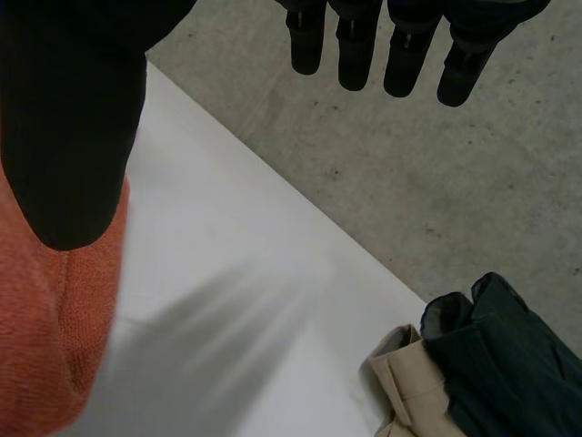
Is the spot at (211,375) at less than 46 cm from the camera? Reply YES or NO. YES.
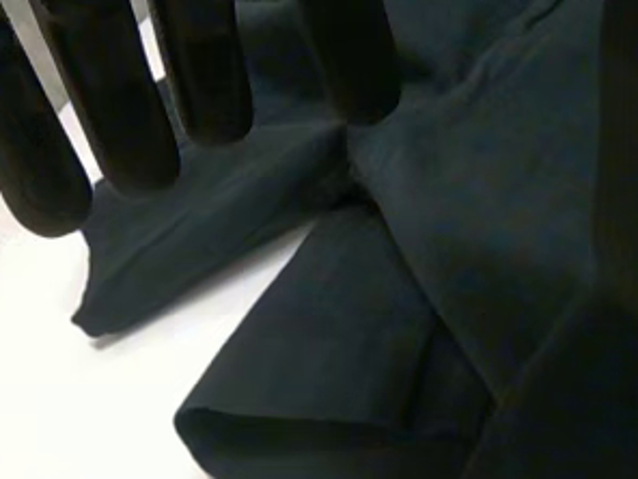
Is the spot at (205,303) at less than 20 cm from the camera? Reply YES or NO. NO.
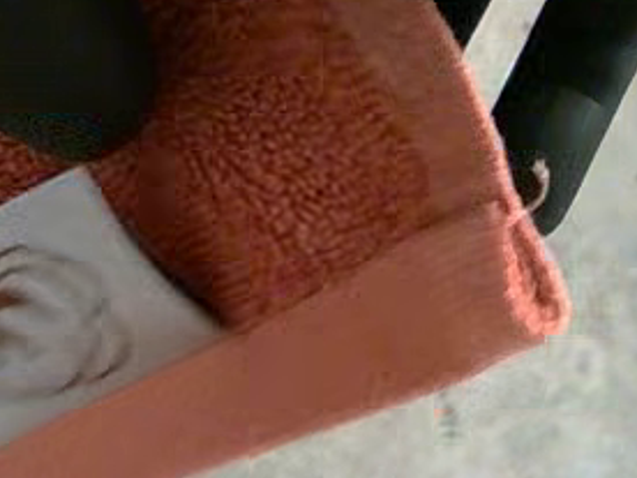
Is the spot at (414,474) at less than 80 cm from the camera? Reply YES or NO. YES.
